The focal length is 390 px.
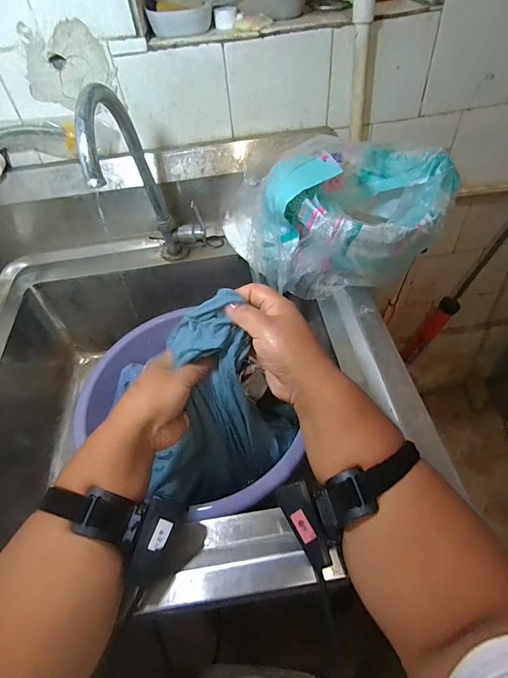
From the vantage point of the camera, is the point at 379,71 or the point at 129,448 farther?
the point at 379,71

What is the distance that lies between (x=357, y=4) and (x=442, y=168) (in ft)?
0.804

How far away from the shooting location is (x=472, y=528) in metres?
0.297

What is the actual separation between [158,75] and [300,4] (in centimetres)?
22.9

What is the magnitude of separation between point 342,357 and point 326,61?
42.8cm

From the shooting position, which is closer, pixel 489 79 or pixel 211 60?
pixel 211 60

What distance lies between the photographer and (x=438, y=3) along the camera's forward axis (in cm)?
53.7

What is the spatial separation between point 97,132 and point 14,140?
12.0cm

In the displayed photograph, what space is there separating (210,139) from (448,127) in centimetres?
40.5

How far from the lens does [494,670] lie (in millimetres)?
226

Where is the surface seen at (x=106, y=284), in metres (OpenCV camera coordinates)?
(-0.254, -0.093, 0.674)

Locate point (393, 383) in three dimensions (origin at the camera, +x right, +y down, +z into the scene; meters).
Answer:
(0.161, 0.052, 0.454)

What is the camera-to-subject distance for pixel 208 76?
56.1cm

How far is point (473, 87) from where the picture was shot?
24.69 inches

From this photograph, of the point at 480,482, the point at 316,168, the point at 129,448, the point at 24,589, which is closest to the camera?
the point at 24,589

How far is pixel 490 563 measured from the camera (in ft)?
0.913

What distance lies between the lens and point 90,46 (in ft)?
1.690

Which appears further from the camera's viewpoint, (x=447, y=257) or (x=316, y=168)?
(x=447, y=257)

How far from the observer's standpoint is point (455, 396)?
1.305 m

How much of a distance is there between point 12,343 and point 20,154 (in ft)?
0.942

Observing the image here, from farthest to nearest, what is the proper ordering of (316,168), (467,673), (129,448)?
(316,168) → (129,448) → (467,673)

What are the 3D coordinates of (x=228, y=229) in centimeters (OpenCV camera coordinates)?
(-4.2, -18.2, 65.3)

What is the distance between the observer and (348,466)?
0.317 m
